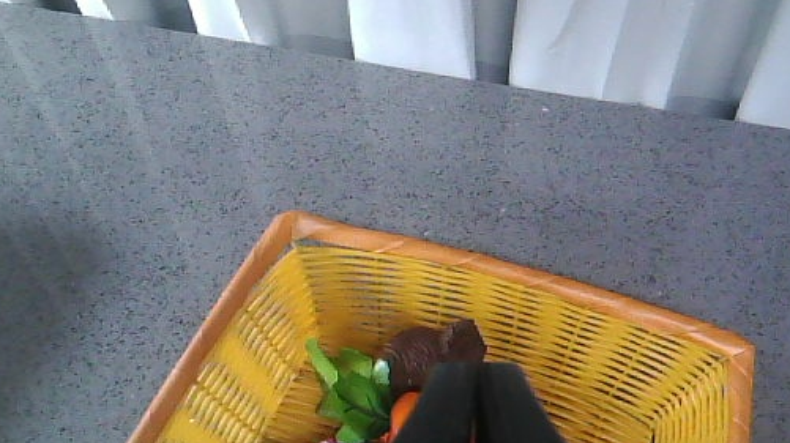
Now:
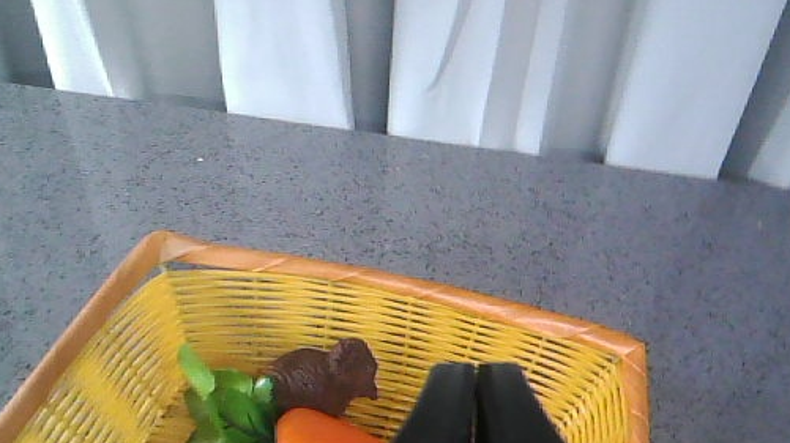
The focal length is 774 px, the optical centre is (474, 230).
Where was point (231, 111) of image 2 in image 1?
[358, 59]
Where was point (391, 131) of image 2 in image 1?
[513, 82]
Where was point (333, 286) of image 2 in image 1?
[447, 269]
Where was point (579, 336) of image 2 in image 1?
[687, 334]
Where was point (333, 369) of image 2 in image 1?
[444, 351]
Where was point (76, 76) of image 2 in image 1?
[216, 23]
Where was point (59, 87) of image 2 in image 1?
[201, 32]
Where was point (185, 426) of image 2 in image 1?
[315, 390]
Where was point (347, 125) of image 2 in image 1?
[469, 75]
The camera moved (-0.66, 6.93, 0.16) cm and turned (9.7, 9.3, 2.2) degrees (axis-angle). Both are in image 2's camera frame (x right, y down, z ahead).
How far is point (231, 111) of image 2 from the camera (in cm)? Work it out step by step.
Match in image 1: (358, 59)
Lens distortion: small
Without the rotation = (358, 59) rotated by (-9.7, -9.3, -2.2) degrees = (225, 196)
Shift in y = 196 − 111 = 85 px
Pixels from centre = 196 − 230 = -34 px
Depth = (focal length × move down − pixels from centre × move ahead) / shift = (774 × 6.93 − (-34) × 0.16) / 85 = (5363.82 − (-5.44)) / 85 = 5369.26 / 85 = 63.2 cm
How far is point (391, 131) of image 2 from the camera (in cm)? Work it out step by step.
Match in image 1: (513, 82)
Lens distortion: small
Without the rotation = (513, 82) rotated by (-9.7, -9.3, -2.2) degrees = (384, 216)
Shift in y = 216 − 131 = 85 px
Pixels from centre = 216 − 230 = -14 px
Depth = (focal length × move down − pixels from centre × move ahead) / shift = (774 × 6.93 − (-14) × 0.16) / 85 = (5363.82 − (-2.24)) / 85 = 5366.06 / 85 = 63.1 cm
